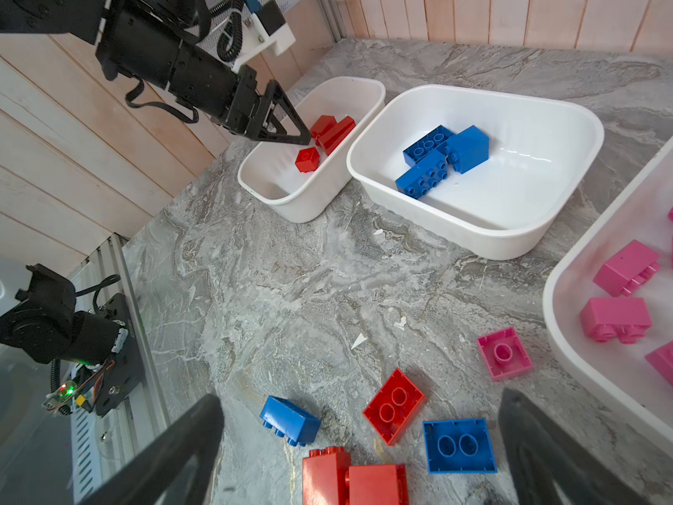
Q1. To crop this photo so the red brick near column 394, row 406 stays in but the nearby pink brick near column 503, row 354 is cut off, which side should I trim from, right or left?
A1. right

Q2. Name the side of the red brick near column 394, row 406 where the nearby pink brick near column 503, row 354 is, left or right.
A2. right

